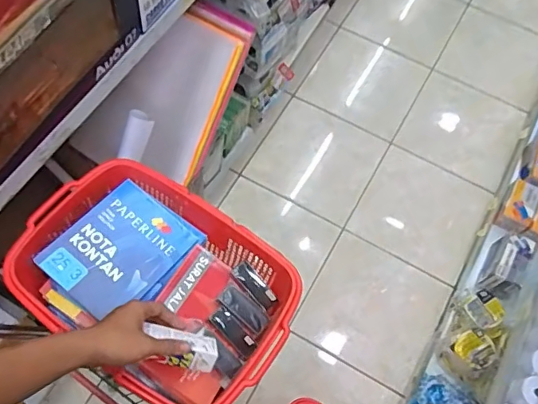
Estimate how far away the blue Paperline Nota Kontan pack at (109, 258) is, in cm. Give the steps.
Edge pixels: (69, 300), (164, 205)
True span ≈ 21.3 cm
Span in the image = √((164 - 69)² + (300 - 205)²) = 134 px
Focal length ≈ 500 px
Distance from the camera = focal length · true span / span in the image = 500 · 21.3 / 134 = 79.5 cm
